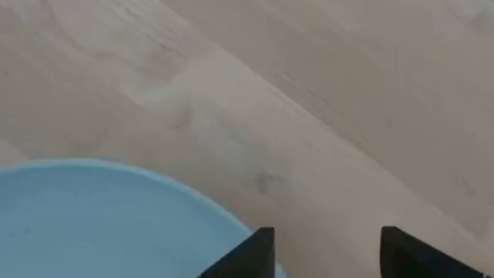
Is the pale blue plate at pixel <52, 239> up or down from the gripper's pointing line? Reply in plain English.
In the gripper's own frame, the vertical direction toward the pale blue plate at pixel <52, 239> is down.
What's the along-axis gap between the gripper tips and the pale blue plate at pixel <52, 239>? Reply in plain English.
Along the tool axis, the pale blue plate at pixel <52, 239> sits beyond the tool tip by 0.046 m.
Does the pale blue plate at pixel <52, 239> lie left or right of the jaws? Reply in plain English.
To reach the pale blue plate at pixel <52, 239>, the hand has to go left.
